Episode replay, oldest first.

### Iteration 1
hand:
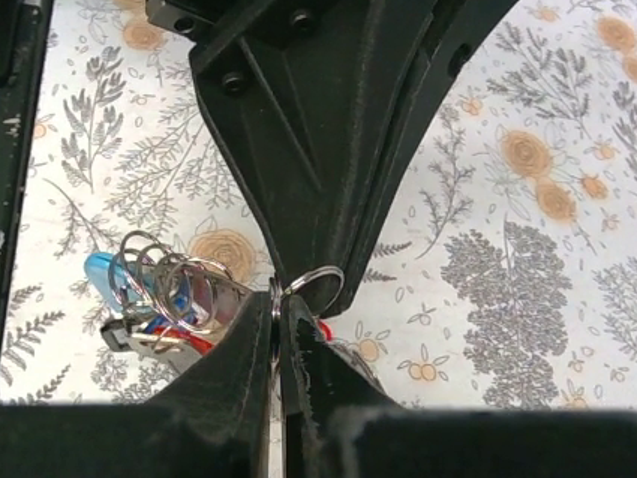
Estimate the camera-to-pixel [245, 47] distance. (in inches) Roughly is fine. Looks like 6 inches.
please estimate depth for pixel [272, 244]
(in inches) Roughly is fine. Approximately 7 inches.

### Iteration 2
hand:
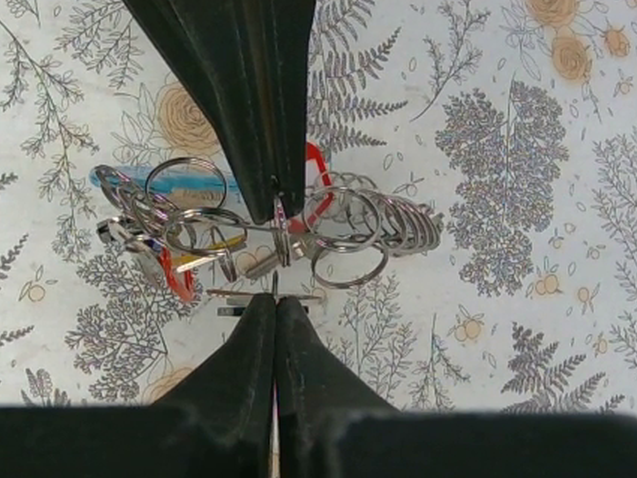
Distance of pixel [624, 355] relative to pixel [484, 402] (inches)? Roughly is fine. Best guess: 4 inches.
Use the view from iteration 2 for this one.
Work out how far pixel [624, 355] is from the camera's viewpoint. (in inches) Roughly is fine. Around 15 inches.
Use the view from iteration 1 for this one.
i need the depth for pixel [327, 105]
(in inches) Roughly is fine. 6 inches from the camera.
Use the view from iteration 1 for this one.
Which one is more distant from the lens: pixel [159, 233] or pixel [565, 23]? Pixel [565, 23] is deeper.
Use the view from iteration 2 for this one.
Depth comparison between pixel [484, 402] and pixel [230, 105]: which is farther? Pixel [484, 402] is farther.
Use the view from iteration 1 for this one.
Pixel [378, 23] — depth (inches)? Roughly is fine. 5 inches from the camera.
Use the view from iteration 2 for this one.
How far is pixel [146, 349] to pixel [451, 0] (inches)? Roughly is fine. Looks like 10 inches.
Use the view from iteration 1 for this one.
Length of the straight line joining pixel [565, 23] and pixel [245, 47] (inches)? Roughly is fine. They're about 17 inches apart.
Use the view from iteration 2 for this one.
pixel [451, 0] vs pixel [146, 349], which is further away Pixel [451, 0], it's more distant.
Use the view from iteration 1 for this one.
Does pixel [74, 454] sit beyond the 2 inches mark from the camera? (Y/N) N
